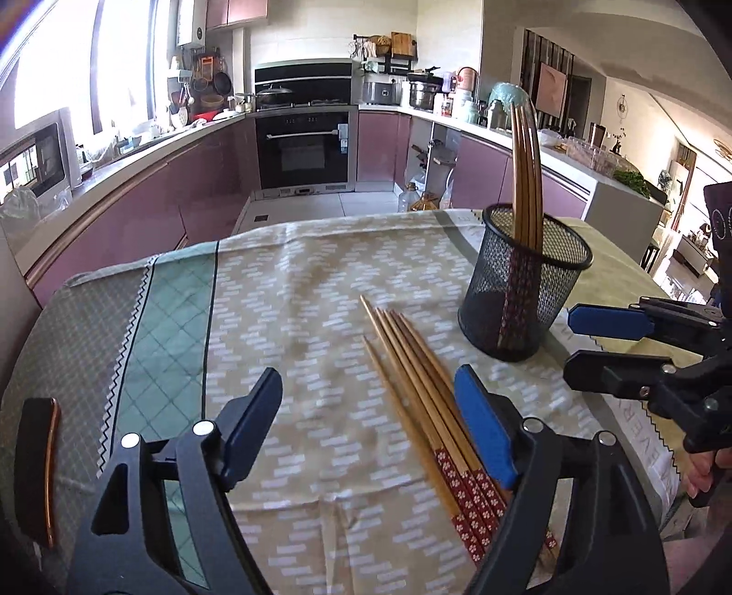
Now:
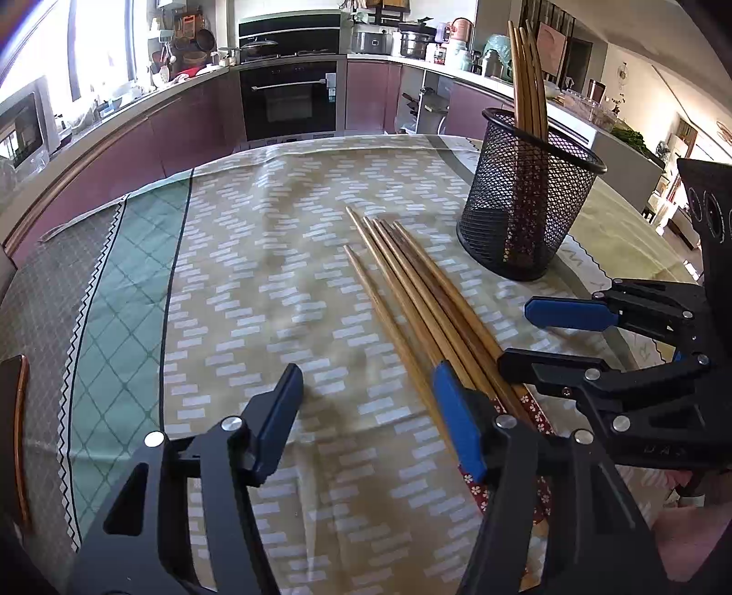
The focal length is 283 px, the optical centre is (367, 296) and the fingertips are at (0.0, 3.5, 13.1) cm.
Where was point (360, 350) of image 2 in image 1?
[372, 429]
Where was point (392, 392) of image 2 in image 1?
[397, 463]
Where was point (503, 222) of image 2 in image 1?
[498, 315]
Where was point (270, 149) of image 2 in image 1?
[290, 228]
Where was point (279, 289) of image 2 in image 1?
[304, 374]
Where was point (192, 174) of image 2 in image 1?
[218, 248]
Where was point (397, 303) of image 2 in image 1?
[404, 390]
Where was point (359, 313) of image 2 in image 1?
[372, 398]
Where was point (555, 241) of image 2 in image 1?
[546, 322]
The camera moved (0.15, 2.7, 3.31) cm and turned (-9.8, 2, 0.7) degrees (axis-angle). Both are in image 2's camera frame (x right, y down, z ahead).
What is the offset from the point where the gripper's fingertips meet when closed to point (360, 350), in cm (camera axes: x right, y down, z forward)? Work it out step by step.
Same point in image 1: (372, 429)
Lens distortion: too large to triangulate
Estimated depth: about 13.9 cm
Right of the camera = (x - centre x) * depth / focal length = (360 - 367) * 13.9 / 283 = -0.3 cm
Down from the camera = (y - centre y) * depth / focal length = (350 - 296) * 13.9 / 283 = 2.7 cm
From the fingertips = (right, down, depth) - fingertips = (-0.3, 2.7, 13.9) - (0.0, 3.5, 13.1) = (-0.3, -0.8, 0.8) cm
Is that point where the fingertips would close? maybe
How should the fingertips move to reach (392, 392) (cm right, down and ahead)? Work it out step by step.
Same point in image 1: (397, 463)
Lens distortion: too large to triangulate
Estimated depth: about 12.6 cm
Right of the camera: about 1.1 cm
Down from the camera: about 4.5 cm
From the fingertips = (right, down, depth) - fingertips = (1.1, 4.5, 12.6) - (0.0, 3.5, 13.1) = (1.1, 1.0, -0.5) cm
Is that point where the fingertips would close? yes
